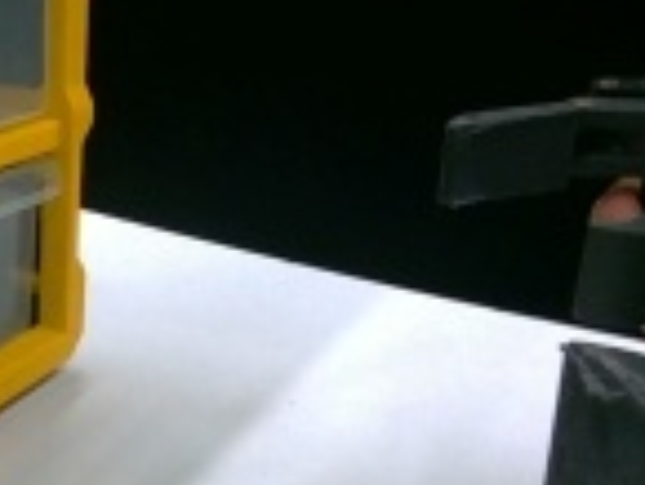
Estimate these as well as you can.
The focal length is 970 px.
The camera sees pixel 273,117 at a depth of 51 inches.
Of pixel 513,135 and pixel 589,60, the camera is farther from pixel 589,60.
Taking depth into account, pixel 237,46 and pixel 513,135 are 41 inches apart.
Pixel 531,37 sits 45 inches from the camera.
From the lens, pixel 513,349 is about 21 inches away.
